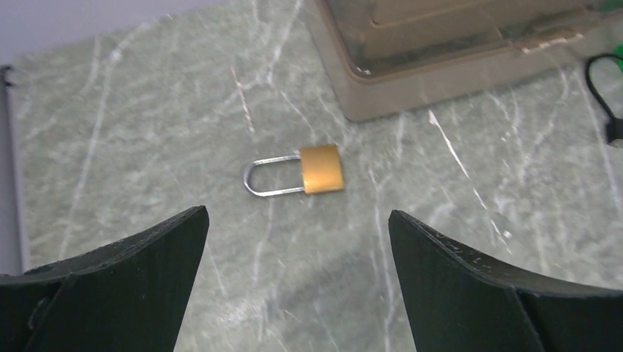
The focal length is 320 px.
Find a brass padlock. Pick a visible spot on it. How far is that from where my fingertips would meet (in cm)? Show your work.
Where the fingertips would meet: pixel (297, 215), depth ≈ 14.9 cm
Brass padlock: pixel (321, 166), depth ≈ 37.0 cm
Forward = object depth - fingertip depth = 37.0 - 14.9 = 22.1 cm
Right of the fingertips ≈ 1.8 cm
Down from the fingertips ≈ -3.0 cm
Straight-line distance = √(forward² + right² + down²) = √(22.1² + 1.8² + (-3.0)²) = 22.4 cm
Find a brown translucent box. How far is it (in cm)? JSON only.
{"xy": [413, 53], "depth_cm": 28.7}
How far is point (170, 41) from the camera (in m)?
0.444
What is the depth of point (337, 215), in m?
0.367
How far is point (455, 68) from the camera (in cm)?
30.8
